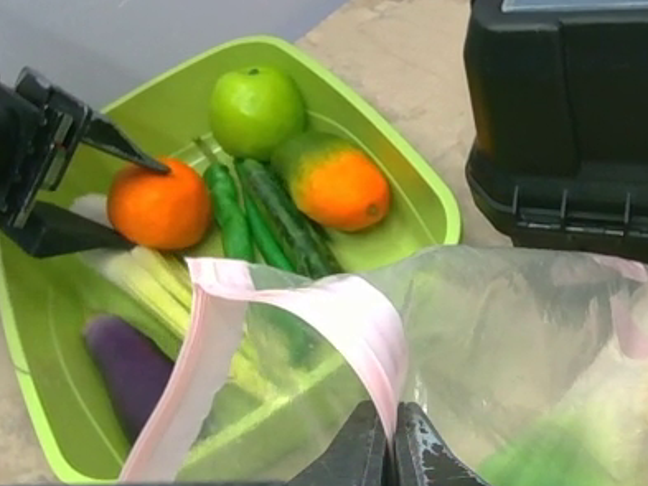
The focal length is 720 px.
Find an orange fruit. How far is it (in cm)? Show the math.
Position in the image: (159, 205)
Edges: (108, 204), (210, 204)
Apparent span = 210 - 108 = 102 px
True span ≈ 7.3 cm
Depth = focal length · true span / apparent span = 720 · 7.3 / 102 = 51.5 cm
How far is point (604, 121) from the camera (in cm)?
32.6
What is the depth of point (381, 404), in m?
0.129
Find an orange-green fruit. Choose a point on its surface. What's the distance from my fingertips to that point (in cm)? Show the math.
Where the fingertips would meet: pixel (390, 416), depth ≈ 14.6 cm
Orange-green fruit: pixel (338, 185), depth ≈ 50.7 cm
Ahead = object depth - fingertip depth = 50.7 - 14.6 = 36.1 cm
Right of the fingertips ≈ -4.2 cm
Down from the fingertips ≈ -7.4 cm
Straight-line distance = √(ahead² + right² + down²) = √(36.1² + (-4.2)² + (-7.4)²) = 37.1 cm
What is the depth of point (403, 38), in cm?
69.6
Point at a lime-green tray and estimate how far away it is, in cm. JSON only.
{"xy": [51, 292], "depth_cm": 53.3}
